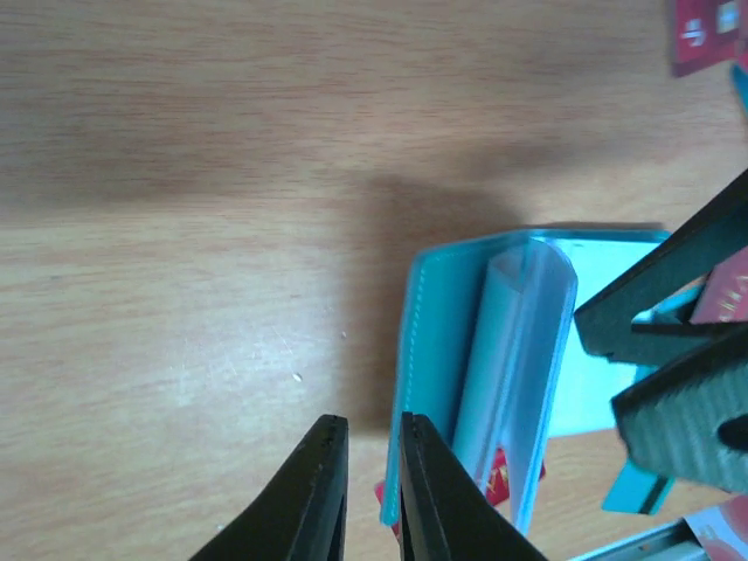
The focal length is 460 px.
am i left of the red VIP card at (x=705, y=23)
Yes

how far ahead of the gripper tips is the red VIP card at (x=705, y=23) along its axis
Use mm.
146mm

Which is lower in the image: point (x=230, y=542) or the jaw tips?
Point (x=230, y=542)

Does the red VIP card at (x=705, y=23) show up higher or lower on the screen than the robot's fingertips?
Higher

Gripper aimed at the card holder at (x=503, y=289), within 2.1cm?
No

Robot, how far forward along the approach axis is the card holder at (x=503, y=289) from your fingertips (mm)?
59mm

